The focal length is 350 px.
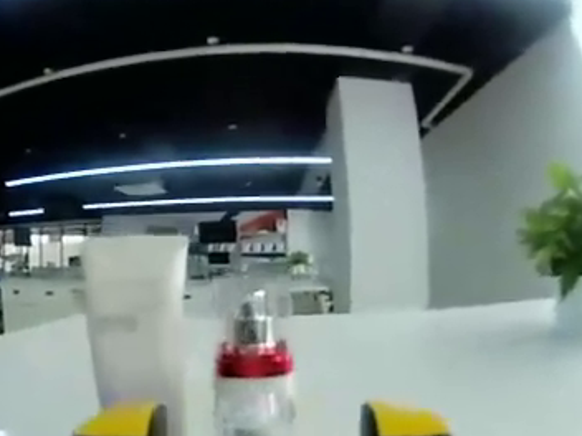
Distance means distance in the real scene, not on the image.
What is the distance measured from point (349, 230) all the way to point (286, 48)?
1617 mm

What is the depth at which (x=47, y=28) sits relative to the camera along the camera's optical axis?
1928mm

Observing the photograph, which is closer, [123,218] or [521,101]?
[521,101]

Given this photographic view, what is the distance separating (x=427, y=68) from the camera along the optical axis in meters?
2.885

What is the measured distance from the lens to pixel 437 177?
138.83 inches

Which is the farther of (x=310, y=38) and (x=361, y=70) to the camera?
(x=361, y=70)

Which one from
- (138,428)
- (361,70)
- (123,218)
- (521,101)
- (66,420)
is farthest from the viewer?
(123,218)

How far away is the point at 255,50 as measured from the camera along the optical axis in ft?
8.685

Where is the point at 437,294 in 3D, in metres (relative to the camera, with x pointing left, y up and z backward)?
(-1.512, -0.745, -3.267)

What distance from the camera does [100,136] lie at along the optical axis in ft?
11.950

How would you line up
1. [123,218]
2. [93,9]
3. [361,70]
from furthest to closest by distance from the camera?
[123,218]
[361,70]
[93,9]

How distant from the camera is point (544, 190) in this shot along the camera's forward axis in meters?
2.050

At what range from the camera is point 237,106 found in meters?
3.493

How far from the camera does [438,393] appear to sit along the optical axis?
387 millimetres

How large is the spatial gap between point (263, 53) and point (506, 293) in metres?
2.803

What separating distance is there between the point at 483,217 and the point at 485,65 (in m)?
1.414

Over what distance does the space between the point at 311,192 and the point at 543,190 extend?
3.130 m

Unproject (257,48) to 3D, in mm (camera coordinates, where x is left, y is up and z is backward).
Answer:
(248, 1410, -2618)

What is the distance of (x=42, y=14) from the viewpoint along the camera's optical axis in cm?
176.6

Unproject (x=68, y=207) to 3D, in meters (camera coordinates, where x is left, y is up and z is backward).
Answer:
(3.033, 0.228, -4.073)

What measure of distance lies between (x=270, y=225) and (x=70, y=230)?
276.2 centimetres

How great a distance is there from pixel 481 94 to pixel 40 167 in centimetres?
530.9

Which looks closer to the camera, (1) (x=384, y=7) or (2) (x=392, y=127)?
(1) (x=384, y=7)
